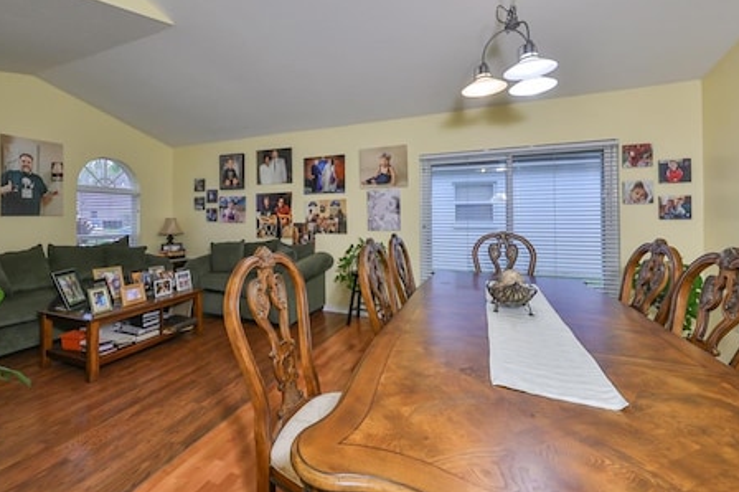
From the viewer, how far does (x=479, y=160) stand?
13.0ft

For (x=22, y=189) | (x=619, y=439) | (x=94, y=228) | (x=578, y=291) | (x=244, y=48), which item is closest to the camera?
(x=619, y=439)

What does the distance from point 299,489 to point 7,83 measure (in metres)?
4.98

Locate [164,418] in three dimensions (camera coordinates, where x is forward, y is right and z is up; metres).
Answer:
(2.07, -1.21, -0.99)

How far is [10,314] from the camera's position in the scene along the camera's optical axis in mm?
2658

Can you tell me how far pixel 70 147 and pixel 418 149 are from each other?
13.8 ft

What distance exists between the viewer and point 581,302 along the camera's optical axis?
1.95 meters

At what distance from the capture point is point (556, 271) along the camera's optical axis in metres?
3.90

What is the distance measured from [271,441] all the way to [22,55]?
4270 mm

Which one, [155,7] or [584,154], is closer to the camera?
[155,7]

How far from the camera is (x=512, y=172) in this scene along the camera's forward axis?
390 cm

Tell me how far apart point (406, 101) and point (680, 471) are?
354cm

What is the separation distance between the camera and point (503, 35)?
2.71 m

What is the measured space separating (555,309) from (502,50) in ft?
6.84

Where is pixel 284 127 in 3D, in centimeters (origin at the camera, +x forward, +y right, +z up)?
(440, -111, 151)

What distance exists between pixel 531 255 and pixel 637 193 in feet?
4.57

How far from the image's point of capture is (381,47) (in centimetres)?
292

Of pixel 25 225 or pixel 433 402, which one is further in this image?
pixel 25 225

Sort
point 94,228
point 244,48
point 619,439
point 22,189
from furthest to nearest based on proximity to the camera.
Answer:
point 94,228
point 22,189
point 244,48
point 619,439

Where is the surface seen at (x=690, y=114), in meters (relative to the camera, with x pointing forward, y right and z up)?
(3.37, 2.63, 1.13)

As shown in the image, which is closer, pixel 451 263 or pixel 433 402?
pixel 433 402

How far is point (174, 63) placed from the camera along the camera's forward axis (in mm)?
3216

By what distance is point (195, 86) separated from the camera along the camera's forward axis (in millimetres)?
3586
